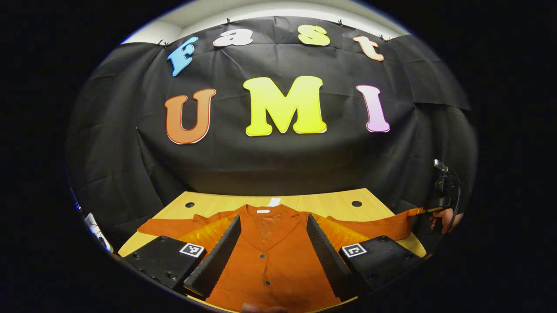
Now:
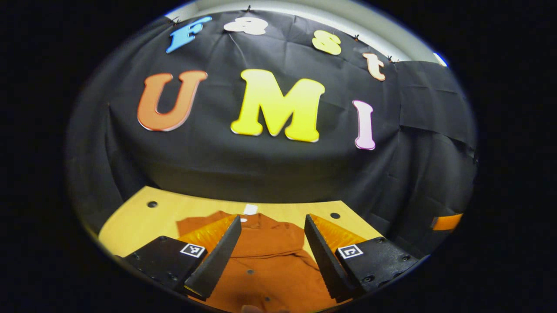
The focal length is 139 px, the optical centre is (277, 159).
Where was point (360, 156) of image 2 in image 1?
[375, 140]
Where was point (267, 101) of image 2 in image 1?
[272, 104]
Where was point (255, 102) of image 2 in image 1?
[261, 107]
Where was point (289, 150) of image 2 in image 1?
[301, 143]
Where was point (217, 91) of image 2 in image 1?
[228, 103]
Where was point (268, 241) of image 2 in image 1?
[288, 228]
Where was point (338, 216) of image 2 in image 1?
[360, 204]
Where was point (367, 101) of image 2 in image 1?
[372, 83]
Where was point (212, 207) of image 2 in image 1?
[241, 202]
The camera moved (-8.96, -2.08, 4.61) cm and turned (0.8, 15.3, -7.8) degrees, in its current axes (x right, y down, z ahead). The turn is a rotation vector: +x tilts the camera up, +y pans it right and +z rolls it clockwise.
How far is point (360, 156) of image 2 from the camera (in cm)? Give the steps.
Match in image 1: (375, 140)
Lens distortion: too large to triangulate
Depth: about 61.7 cm
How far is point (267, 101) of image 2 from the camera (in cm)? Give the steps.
Match in image 1: (272, 104)
Lens distortion: too large to triangulate
Depth: about 46.2 cm
